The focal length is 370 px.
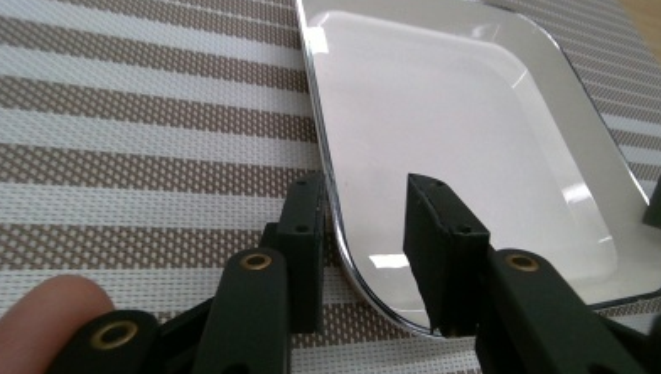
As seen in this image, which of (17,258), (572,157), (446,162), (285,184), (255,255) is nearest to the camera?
(255,255)

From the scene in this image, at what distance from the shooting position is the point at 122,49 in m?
0.125

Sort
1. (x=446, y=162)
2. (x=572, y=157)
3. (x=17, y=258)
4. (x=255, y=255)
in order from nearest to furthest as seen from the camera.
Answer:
(x=255, y=255) → (x=17, y=258) → (x=446, y=162) → (x=572, y=157)

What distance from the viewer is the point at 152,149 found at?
0.373 ft

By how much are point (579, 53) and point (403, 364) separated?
0.246 metres

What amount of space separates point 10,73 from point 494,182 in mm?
180

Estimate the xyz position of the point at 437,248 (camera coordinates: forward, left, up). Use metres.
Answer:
(0.073, -0.021, -0.012)

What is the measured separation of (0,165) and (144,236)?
4.1 centimetres

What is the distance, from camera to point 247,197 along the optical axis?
118mm

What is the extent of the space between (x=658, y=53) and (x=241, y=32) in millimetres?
338

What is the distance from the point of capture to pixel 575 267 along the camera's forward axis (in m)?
0.155

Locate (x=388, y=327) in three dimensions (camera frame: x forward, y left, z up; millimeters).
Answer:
(115, -18, -44)

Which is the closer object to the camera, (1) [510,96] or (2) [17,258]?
(2) [17,258]

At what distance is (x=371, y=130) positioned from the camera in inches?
5.79

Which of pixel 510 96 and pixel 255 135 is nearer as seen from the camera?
pixel 255 135

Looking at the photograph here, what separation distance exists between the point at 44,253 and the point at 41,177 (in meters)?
0.022

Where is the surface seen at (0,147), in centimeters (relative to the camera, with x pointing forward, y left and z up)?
(9.9, 8.9, 1.1)

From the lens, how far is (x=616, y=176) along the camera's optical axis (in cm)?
17.1

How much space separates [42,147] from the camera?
0.337ft

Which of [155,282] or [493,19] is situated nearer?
[155,282]

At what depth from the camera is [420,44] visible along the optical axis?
18.7 cm

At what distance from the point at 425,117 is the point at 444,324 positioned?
113 mm

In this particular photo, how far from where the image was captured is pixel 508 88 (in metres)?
0.198
